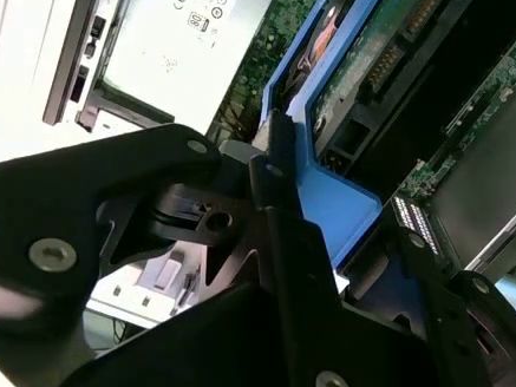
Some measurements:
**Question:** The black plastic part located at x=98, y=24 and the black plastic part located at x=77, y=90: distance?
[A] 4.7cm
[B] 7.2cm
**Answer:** [A] 4.7cm

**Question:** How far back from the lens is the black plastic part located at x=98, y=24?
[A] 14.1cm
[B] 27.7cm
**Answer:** [B] 27.7cm

